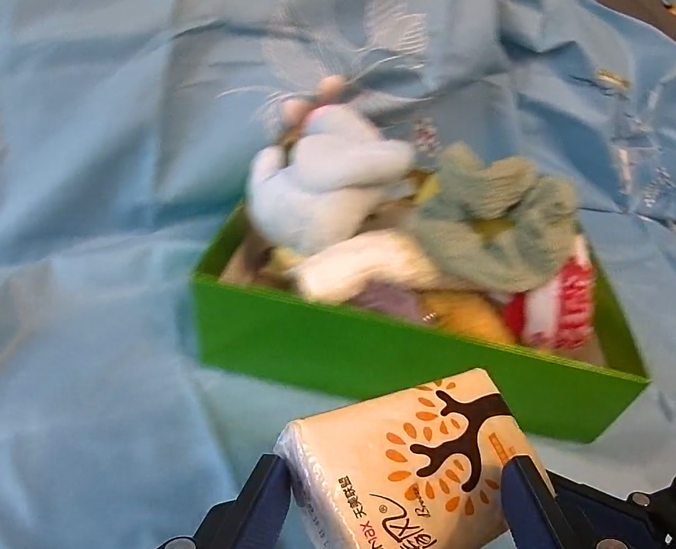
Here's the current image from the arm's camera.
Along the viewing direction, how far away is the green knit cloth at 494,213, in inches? 9.2
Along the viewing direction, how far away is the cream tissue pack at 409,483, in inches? 3.9
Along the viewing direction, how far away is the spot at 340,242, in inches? 9.9
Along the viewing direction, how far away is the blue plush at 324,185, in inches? 9.9
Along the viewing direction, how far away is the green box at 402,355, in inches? 8.7
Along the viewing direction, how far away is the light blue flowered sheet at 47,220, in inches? 11.5
